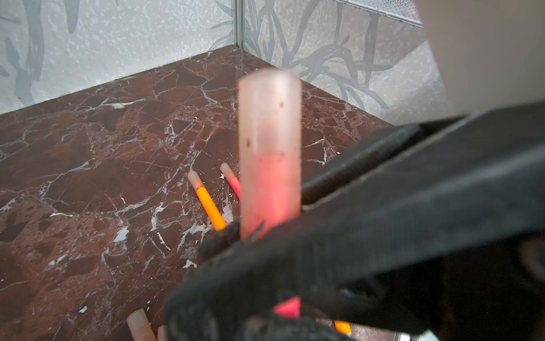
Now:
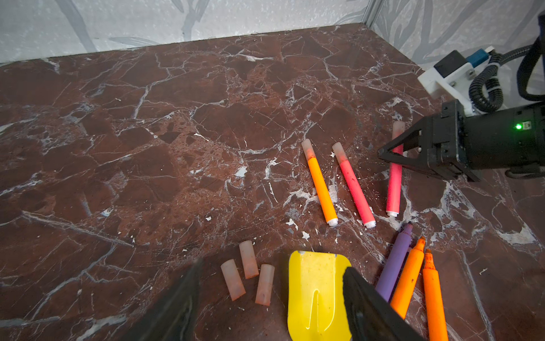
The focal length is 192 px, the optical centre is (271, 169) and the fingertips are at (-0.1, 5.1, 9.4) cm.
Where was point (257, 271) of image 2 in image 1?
[155, 338]
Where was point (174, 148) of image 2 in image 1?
[21, 244]
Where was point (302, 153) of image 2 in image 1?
[191, 186]
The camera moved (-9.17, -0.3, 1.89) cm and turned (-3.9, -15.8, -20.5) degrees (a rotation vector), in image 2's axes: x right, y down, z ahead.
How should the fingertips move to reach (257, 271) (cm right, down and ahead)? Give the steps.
Match in image 1: (155, 338)
Lens distortion: small
With the camera's turn undone = (155, 338) rotated by (3.9, 15.8, 20.5) degrees = (182, 262)
Parallax in x = 182 - 257 = -75 px
Pixels from centre = 182 - 271 = -89 px
Depth = (focal length * move right - pixels from centre * move ahead) / parallax = (192 * (-9.17) - (-89) * 1.89) / (-75) = (-1760.64 - (-168.21)) / (-75) = -1592.43 / (-75) = 21.2 cm
Right of the camera: about -1.5 cm
Down from the camera: about 10.6 cm
Offset = (right, down, depth) - fingertips = (-1.5, 10.6, 21.2) - (-0.1, 5.1, 9.4) = (-1.4, 5.5, 11.8) cm
Between the fingers? no
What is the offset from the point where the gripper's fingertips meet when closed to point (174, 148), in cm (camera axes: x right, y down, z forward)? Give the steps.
Match in image 1: (21, 244)
Lens distortion: small
With the camera's turn undone = (21, 244) rotated by (3.9, 15.8, 20.5) degrees = (124, 153)
Parallax in x = 124 - 174 = -50 px
Pixels from centre = 124 - 271 = -147 px
Depth = (focal length * move right - pixels from centre * move ahead) / parallax = (192 * (-9.17) - (-147) * 1.89) / (-50) = (-1760.64 - (-277.83)) / (-50) = -1482.81 / (-50) = 29.7 cm
Right of the camera: about -15.1 cm
Down from the camera: about -3.0 cm
Offset = (right, down, depth) - fingertips = (-15.1, -3.0, 29.7) - (-0.1, 5.1, 9.4) = (-15.0, -8.1, 20.3) cm
Between the fingers? no
